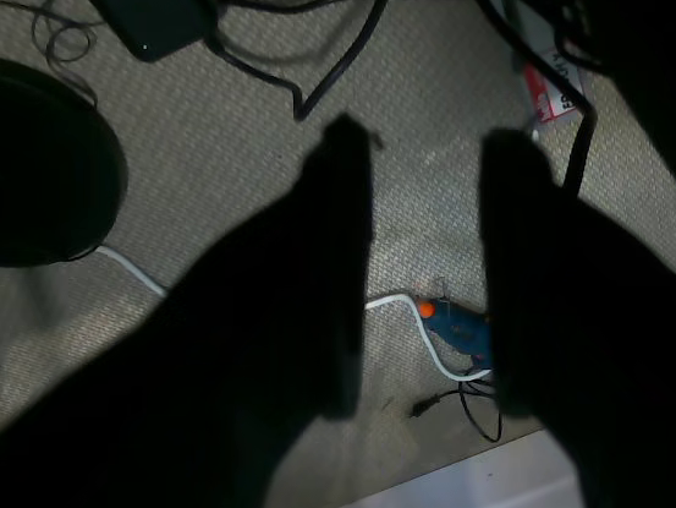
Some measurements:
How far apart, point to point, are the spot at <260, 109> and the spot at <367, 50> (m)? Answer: 0.115 m
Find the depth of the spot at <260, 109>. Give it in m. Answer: 0.643 m
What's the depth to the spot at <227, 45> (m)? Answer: 0.606 m
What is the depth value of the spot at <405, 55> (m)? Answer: 0.623 m
